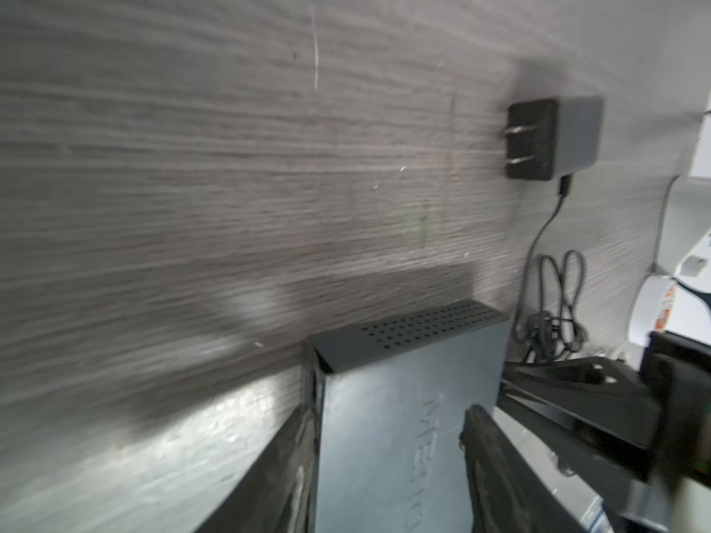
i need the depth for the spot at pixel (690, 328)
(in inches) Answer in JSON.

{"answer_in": 17.2}

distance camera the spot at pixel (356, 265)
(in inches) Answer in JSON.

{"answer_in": 4.6}

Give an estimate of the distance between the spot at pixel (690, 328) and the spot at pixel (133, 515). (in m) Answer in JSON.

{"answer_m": 0.705}

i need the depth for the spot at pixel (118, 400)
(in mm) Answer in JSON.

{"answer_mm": 89}

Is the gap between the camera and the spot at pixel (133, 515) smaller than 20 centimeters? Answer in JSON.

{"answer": true}

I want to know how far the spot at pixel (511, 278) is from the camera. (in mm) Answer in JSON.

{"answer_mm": 180}

